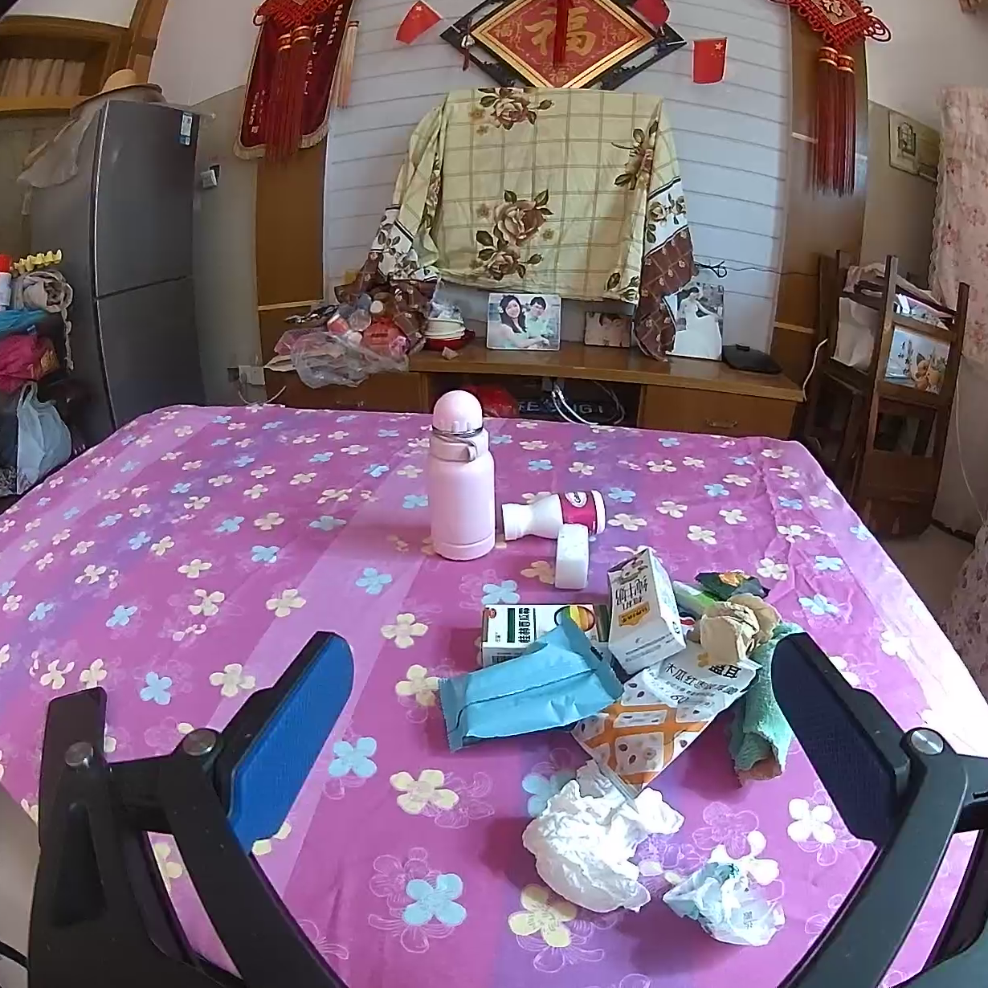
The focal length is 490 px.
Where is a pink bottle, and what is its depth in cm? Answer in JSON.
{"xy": [459, 471], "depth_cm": 45.7}
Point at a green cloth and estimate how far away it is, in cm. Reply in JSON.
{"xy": [758, 728], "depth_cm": 27.5}
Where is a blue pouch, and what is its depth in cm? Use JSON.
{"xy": [557, 685], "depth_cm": 31.5}
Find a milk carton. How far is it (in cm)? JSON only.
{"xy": [647, 630], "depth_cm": 34.1}
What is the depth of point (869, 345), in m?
1.31
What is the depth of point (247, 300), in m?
1.68
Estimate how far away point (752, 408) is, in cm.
152.3
